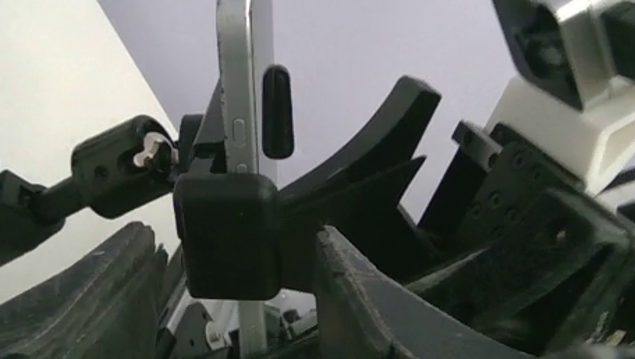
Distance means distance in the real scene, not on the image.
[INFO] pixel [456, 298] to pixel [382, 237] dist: 8.5 centimeters
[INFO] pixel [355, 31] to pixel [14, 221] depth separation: 48.2 centimeters
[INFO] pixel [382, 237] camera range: 25.8 centimeters
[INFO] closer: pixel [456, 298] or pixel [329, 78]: Pixel [456, 298]
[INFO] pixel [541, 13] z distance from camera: 18.4 centimeters
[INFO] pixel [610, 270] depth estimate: 16.2 centimeters
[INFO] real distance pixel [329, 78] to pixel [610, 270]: 54.9 centimeters
